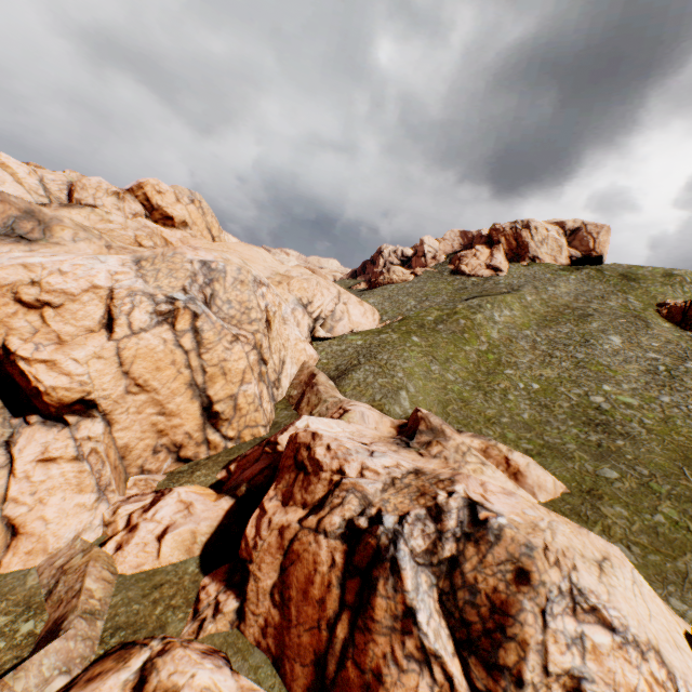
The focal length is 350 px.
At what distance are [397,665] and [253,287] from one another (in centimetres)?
2564

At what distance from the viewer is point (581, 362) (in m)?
42.7

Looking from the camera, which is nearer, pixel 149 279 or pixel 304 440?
pixel 304 440

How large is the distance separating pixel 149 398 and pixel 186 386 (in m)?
2.35

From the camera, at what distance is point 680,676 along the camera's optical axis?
10344 millimetres

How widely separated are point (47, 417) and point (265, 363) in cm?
1455

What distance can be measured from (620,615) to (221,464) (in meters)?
22.5

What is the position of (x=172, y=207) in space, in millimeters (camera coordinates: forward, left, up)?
(44781, 22461, 17982)

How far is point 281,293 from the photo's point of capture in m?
41.1

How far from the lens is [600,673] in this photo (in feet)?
32.6

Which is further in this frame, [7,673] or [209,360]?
[209,360]

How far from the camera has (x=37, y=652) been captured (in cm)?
1245

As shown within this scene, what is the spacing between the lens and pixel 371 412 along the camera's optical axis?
28938 millimetres

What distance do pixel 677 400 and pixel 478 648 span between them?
3755 centimetres

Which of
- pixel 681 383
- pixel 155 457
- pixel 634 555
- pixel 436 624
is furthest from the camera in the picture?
pixel 681 383

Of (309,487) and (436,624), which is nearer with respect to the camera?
(436,624)

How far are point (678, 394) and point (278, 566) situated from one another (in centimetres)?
4271

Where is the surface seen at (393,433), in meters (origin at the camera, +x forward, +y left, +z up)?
(27.89, -3.79, -7.02)

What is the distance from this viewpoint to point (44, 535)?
17.5m

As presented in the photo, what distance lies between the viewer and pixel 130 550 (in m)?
17.2

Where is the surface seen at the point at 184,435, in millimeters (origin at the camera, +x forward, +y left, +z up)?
(24766, 11570, -6385)

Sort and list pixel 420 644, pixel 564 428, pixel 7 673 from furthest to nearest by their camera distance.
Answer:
pixel 564 428 → pixel 7 673 → pixel 420 644

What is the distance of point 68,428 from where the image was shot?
65.1 ft
